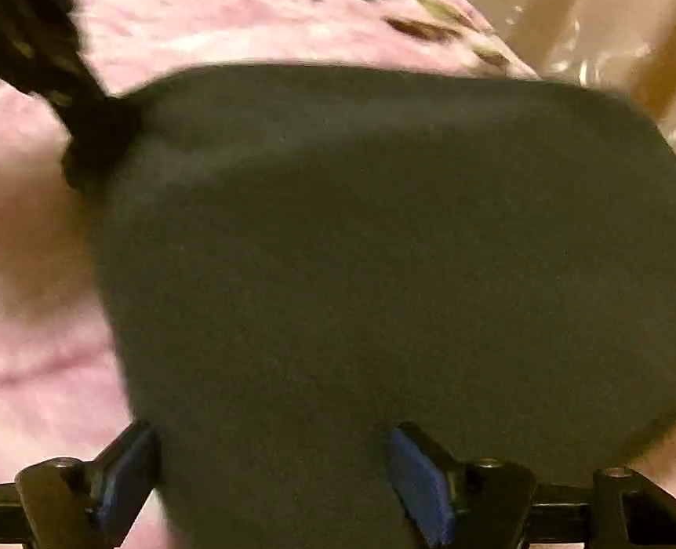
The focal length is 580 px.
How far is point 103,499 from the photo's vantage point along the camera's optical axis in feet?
0.28

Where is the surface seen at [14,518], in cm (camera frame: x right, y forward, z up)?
(-5.0, 7.7, -3.8)

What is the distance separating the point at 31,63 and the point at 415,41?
34.3 cm

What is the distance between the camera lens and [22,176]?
11.31 inches

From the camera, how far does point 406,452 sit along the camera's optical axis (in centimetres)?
12.1

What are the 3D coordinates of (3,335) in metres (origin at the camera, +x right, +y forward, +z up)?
(-0.147, 0.231, -0.026)

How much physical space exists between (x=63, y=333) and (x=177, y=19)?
283mm

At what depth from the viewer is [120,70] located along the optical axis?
364 mm

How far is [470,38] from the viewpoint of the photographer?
1.558 feet

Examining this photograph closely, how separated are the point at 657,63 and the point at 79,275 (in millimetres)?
974

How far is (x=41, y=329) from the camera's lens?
0.781 feet

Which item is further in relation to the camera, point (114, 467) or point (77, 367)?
point (77, 367)

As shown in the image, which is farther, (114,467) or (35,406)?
(35,406)

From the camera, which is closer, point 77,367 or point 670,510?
point 670,510

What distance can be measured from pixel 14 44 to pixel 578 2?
3.593 feet

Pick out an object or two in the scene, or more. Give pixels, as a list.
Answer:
- dark cloth [357,241]

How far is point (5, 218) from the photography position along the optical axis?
0.27 m

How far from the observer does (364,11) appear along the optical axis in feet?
1.53
